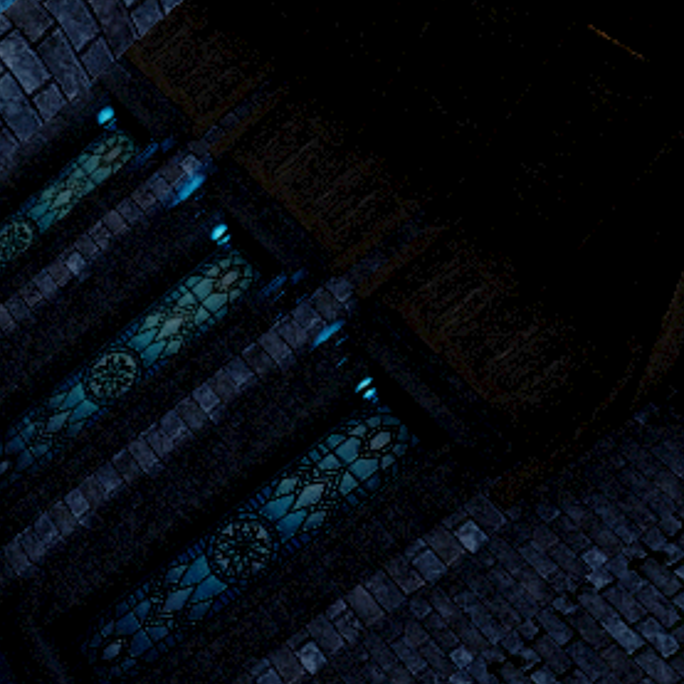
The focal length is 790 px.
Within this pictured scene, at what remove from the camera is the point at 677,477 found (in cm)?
788

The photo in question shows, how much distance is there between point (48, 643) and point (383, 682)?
3.82m

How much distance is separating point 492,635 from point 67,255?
7084 mm

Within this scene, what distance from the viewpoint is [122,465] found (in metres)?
8.83

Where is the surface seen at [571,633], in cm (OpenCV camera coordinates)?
(205, 266, 730)

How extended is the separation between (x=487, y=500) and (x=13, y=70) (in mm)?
5540

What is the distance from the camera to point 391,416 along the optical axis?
9.13 meters

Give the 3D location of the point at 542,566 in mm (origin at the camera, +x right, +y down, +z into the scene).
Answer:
(1834, 2140, 7637)

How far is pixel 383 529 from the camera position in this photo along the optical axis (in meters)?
8.25

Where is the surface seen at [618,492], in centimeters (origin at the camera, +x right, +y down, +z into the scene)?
(250, 147, 788)

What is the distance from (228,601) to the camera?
27.4 ft

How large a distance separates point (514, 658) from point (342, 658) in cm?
157

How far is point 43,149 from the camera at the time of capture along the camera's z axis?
1172 cm

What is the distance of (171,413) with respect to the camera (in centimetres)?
905

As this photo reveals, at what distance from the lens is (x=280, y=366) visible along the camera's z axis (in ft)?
30.2

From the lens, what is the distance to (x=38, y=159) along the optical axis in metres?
11.7

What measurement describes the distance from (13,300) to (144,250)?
187 cm
